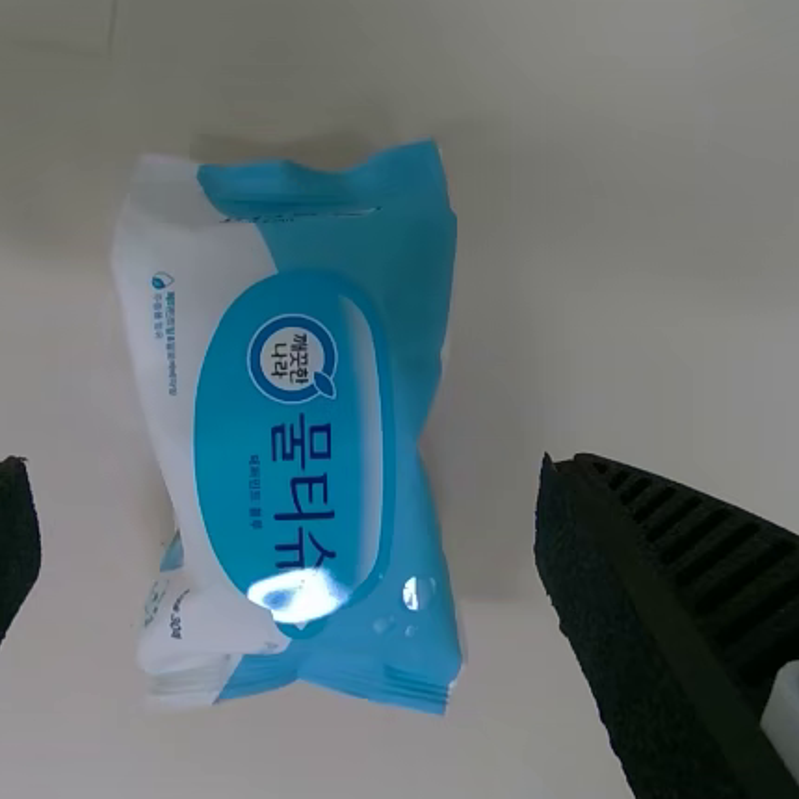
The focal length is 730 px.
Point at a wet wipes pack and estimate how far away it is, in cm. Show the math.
Pixel: (283, 283)
Edge pixels: (149, 431), (422, 427)
Span in the image = √((422 − 149)² + (431 − 427)²) = 273 px
Physical span ≈ 6.4 cm
Depth = focal length × physical span ÷ span in the image = 730 × 6.4 ÷ 273 = 17.1 cm
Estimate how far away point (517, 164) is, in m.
0.22
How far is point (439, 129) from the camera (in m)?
0.22
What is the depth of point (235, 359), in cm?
16.5
